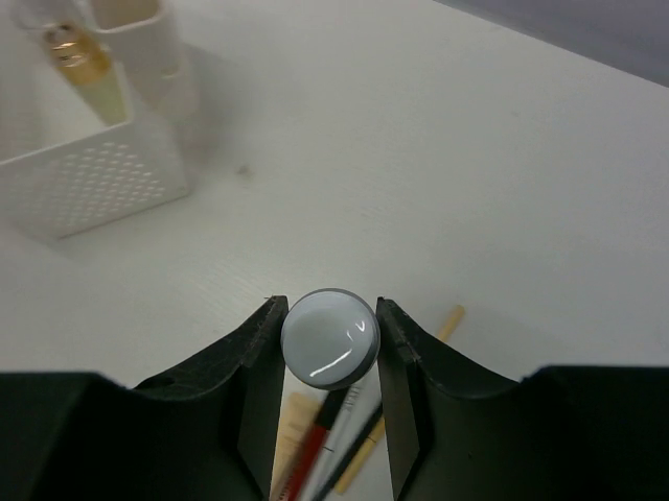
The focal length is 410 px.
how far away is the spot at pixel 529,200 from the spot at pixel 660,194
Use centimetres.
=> Roughly 10.6cm.
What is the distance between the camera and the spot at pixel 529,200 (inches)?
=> Roughly 13.2in.
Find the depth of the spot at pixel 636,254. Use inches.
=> Roughly 12.4in.
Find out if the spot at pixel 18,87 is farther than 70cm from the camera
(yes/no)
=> No.
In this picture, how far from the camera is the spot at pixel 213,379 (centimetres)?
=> Roughly 7.4cm.
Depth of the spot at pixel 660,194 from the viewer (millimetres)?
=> Roughly 331mm.
